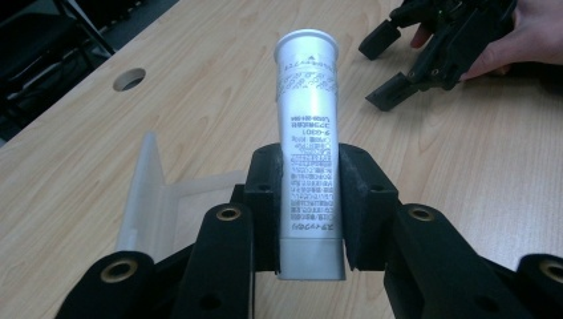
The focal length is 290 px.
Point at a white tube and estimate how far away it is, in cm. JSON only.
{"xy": [308, 142], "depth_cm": 9.9}
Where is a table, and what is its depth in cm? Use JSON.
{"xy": [80, 153], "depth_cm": 32.9}
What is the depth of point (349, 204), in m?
0.09
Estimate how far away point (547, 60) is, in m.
0.22
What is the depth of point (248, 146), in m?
0.28
